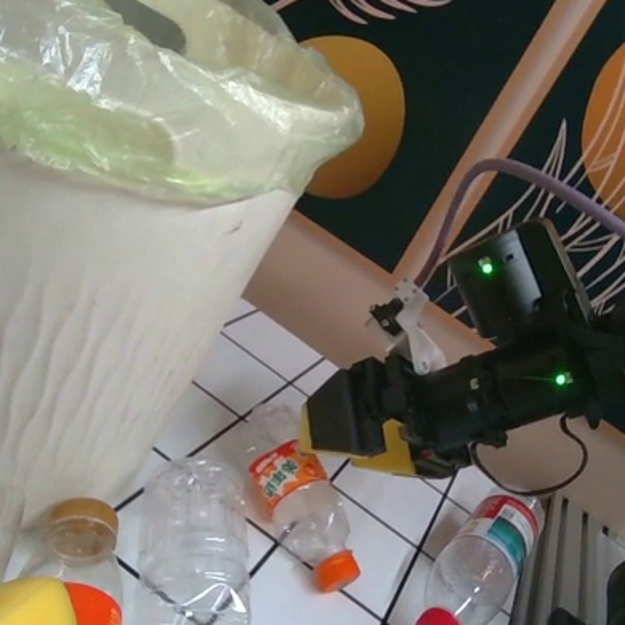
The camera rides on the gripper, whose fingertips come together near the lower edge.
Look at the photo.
approach-axis distance from the gripper tips to the crinkled translucent yellowish bag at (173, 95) (m): 0.188
tool-frame planar gripper move to the crinkled translucent yellowish bag (m): 0.077 to the left; 0.063 up
